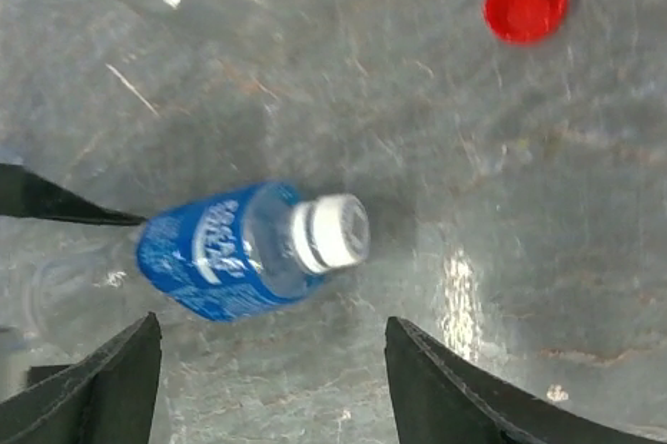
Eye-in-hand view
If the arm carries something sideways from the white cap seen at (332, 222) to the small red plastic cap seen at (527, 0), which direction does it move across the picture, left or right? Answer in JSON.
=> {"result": "right"}
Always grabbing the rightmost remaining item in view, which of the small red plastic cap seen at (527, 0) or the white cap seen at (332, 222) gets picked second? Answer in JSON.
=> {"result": "the white cap"}
